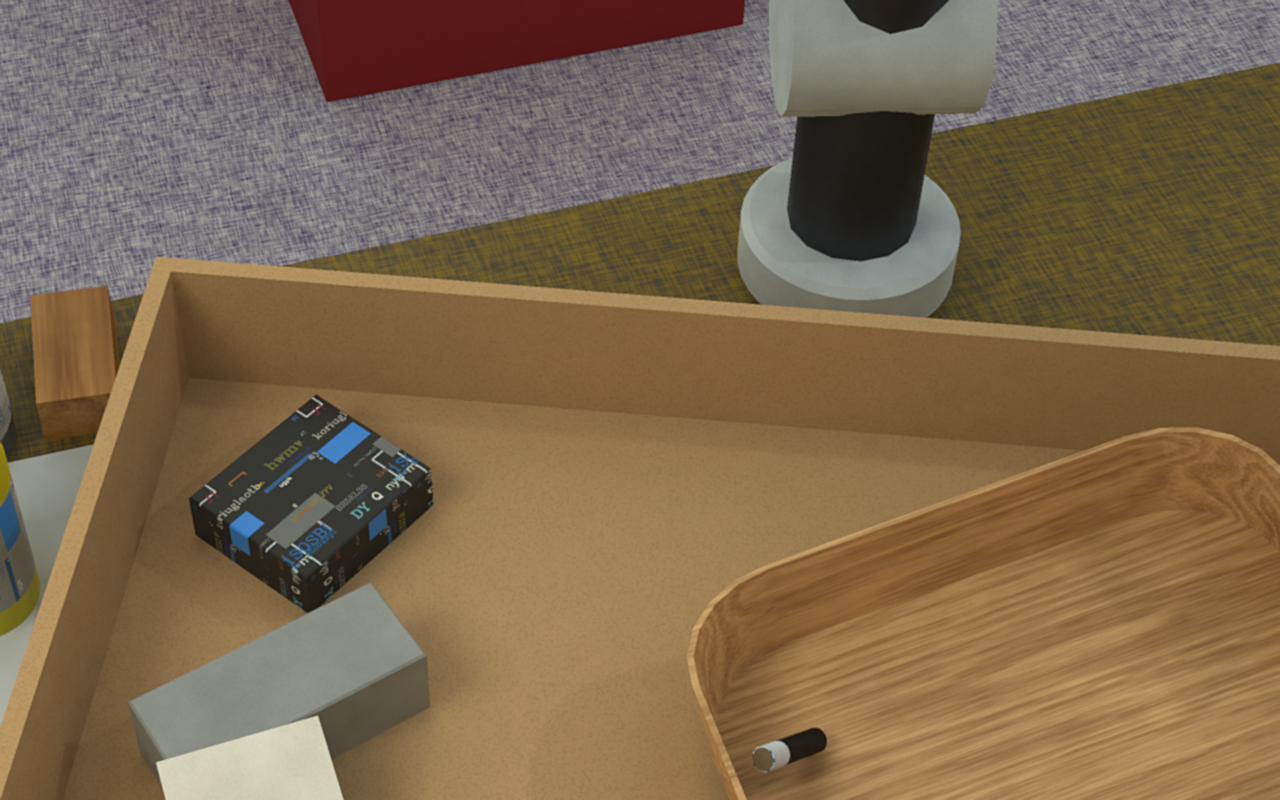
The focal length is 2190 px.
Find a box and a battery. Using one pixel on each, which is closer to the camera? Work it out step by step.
Box: pixel (312, 503), depth ≈ 97.7 cm
Battery: pixel (789, 749), depth ≈ 87.8 cm
Comparison: 87.8 < 97.7
Closer to the camera: battery
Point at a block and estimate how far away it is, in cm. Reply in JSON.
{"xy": [73, 359], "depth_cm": 103.8}
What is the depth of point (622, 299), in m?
1.008
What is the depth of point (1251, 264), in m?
1.147
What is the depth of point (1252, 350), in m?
0.999
